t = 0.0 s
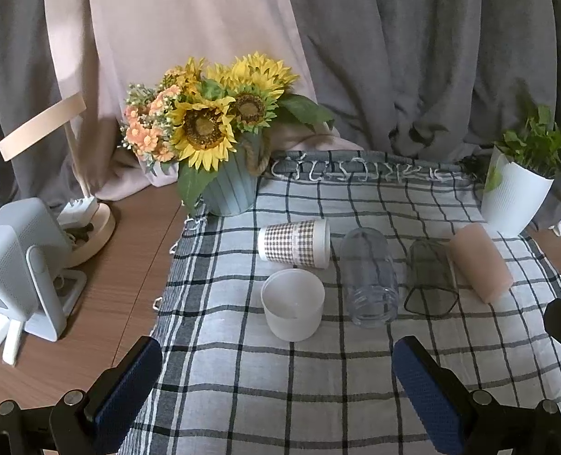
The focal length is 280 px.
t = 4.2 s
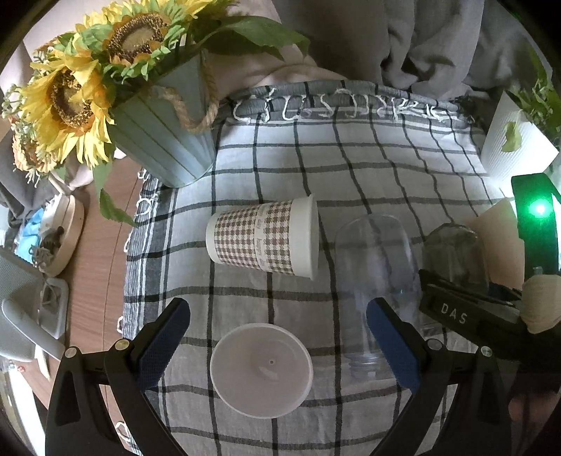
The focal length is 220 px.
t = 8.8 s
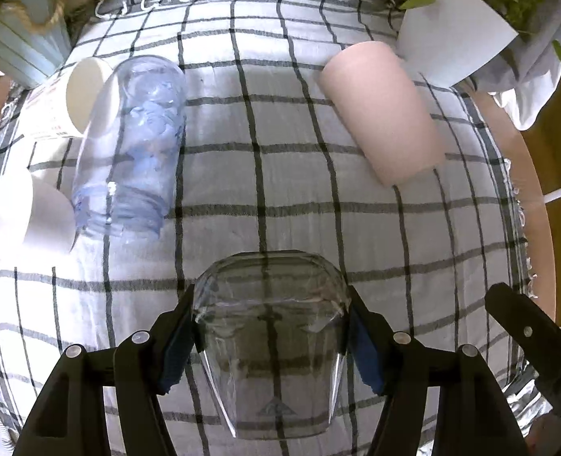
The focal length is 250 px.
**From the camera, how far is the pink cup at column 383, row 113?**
Around 15.1 cm.

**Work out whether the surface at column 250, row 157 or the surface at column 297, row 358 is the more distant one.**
It would be the surface at column 250, row 157.

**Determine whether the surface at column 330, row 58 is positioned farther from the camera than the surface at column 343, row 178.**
yep

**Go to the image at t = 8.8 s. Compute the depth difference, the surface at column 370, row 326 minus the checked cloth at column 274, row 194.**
-9.9 cm, approximately.

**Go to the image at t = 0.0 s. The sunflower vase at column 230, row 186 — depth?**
The sunflower vase at column 230, row 186 sits about 45.1 cm away.

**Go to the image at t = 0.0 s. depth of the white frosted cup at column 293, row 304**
29.5 cm or so.

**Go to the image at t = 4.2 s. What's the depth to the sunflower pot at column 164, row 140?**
18.8 cm from the camera.

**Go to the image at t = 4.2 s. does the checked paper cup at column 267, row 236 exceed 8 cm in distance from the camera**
yep

